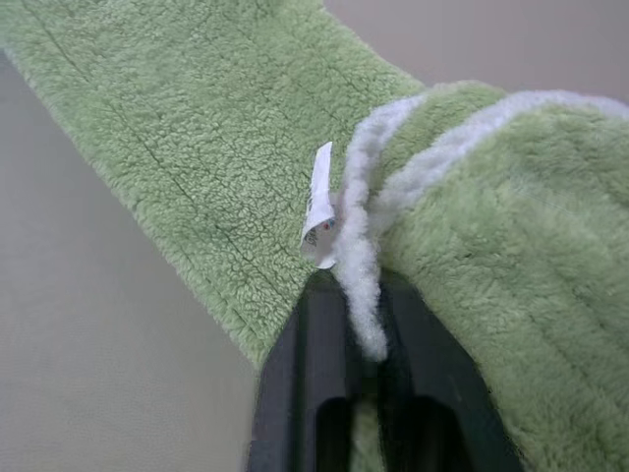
Tell me the distance from the viewpoint to the spot at (50, 231). [cm] A rough figure will do. Format: JSON -> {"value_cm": 15}
what depth is the spot at (229, 188) at
[cm] A rough figure will do. Format: JSON -> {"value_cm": 11}
Is the spot at (179, 174) or the spot at (451, 117) the nearer one? Format: JSON -> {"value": "spot at (451, 117)"}
Give the depth of the spot at (352, 75) relative to the camera. [cm] A rough figure will do. Format: JSON -> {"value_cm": 12}
Checking: how far is the spot at (573, 283) from the spot at (451, 117)? [cm] A rough figure will do. Format: JSON -> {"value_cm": 5}
Which object, the spot at (264, 149) or the spot at (573, 283), has more distance to the camera? Format: JSON -> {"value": "spot at (264, 149)"}
